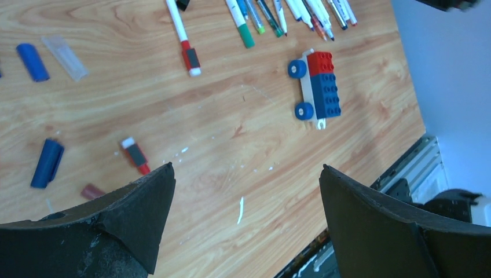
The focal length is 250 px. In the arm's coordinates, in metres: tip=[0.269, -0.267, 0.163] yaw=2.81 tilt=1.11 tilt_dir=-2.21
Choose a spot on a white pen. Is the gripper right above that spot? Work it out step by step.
White pen: pixel (282, 17)
Spot straight below the gripper: (175, 170)
Error right in the picture ≈ 0.143 m
Error up in the picture ≈ 0.230 m
Picture right, in the arm's axes = (cos(yaw), sin(yaw)) = (cos(2.81), sin(2.81)) = (-0.946, 0.326)
Picture up, in the arm's axes = (-sin(yaw), cos(yaw)) = (-0.326, -0.946)
Move = error right × picture right + error up × picture up = 0.143 × (-0.946, 0.326) + 0.230 × (-0.326, -0.946) = (-0.210, -0.171) m
Goal = tip + move = (0.269, -0.267) + (-0.210, -0.171) = (0.059, -0.438) m
Length of the move = √((-0.210)² + (-0.171)²) = 0.271 m
Lined up (within 0.02 m)? 0.271 ≥ 0.02, so no
